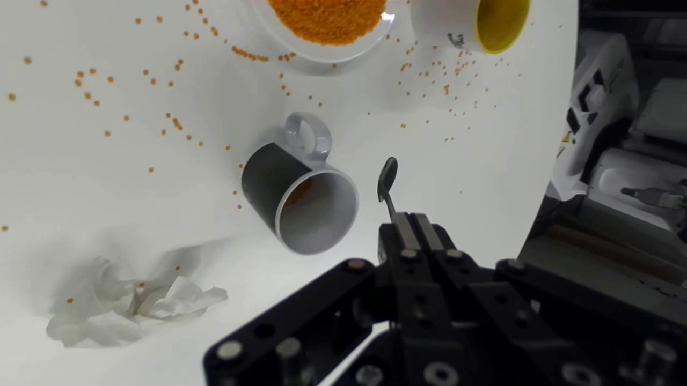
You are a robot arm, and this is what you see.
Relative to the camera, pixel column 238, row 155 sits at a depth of 38.1 cm.
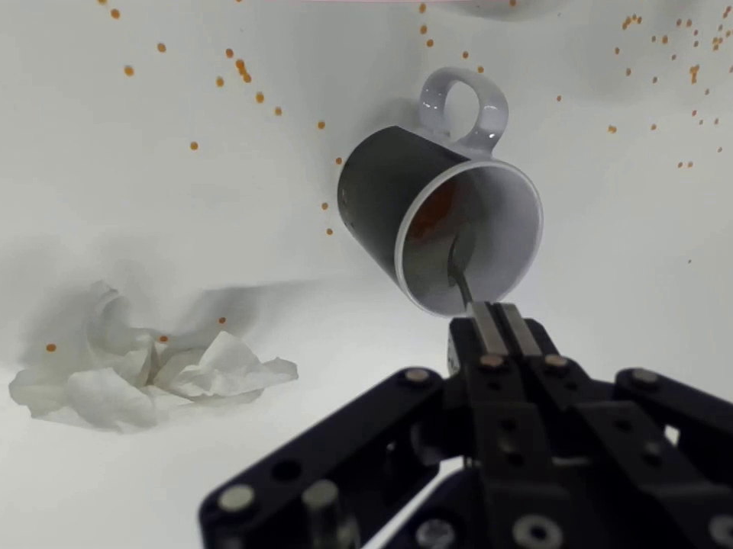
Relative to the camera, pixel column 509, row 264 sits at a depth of 29.2 cm.
